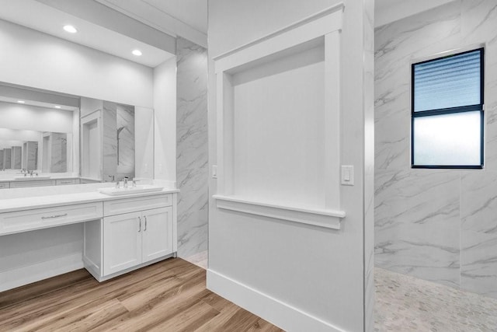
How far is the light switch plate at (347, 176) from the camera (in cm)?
155.4
